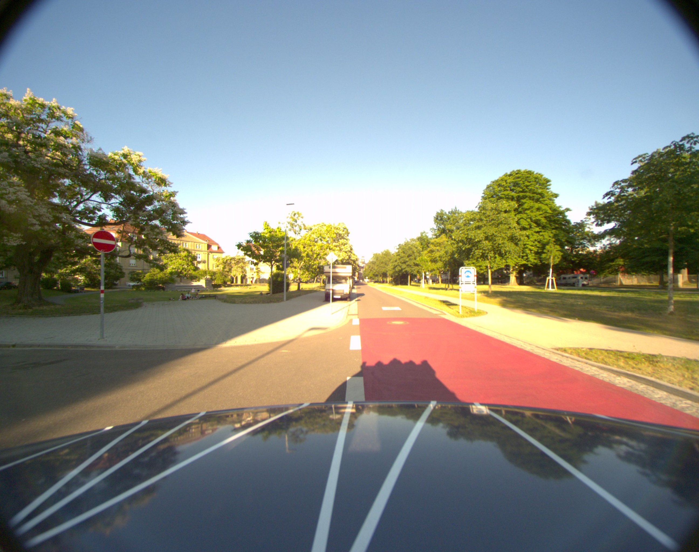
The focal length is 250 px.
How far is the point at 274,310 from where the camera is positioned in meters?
13.2

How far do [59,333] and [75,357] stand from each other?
3489 millimetres

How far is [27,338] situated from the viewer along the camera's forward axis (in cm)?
718

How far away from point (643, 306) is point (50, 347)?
878 inches

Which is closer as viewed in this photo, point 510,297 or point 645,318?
point 645,318

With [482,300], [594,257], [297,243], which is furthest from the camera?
[594,257]

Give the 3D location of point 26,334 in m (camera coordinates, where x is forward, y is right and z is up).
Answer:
(7.58, -10.03, -1.73)

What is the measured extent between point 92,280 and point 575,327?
7423 centimetres

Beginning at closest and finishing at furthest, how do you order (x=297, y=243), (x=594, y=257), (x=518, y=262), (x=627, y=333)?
(x=627, y=333) → (x=297, y=243) → (x=518, y=262) → (x=594, y=257)

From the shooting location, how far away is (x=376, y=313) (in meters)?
12.8

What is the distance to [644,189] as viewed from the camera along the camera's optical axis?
8.24 meters

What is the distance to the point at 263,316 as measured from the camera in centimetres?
1126

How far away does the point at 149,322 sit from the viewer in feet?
31.4

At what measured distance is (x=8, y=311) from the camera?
439 inches

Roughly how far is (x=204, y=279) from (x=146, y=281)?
20784 millimetres

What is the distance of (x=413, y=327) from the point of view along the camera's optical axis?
8.77 meters

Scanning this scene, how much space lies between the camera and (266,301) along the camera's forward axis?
16.7 m

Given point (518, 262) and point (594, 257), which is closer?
point (518, 262)

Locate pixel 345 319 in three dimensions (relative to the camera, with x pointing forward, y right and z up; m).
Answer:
(11.36, -0.26, -1.87)

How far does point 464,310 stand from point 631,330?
611cm

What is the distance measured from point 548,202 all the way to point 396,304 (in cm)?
3571

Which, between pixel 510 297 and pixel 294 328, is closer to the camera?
pixel 294 328

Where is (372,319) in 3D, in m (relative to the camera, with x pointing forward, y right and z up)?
(10.90, 0.97, -1.82)
